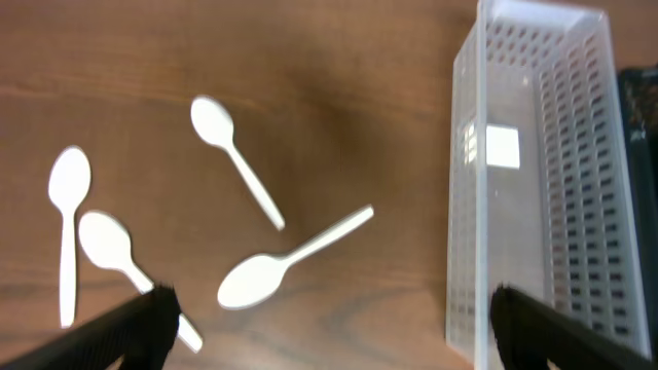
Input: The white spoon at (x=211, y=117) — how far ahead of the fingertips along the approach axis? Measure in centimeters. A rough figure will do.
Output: About 28 centimeters, forward only.
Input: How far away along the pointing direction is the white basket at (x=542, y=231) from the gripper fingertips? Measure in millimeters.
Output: I'd say 223 millimeters.
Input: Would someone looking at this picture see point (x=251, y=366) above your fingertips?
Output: No.
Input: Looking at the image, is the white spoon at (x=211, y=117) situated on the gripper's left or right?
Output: I'd say left.
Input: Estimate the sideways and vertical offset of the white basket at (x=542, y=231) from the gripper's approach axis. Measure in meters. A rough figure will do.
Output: The gripper should go 0.22 meters right and 0.13 meters down.
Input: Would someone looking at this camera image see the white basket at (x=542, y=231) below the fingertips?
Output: No.
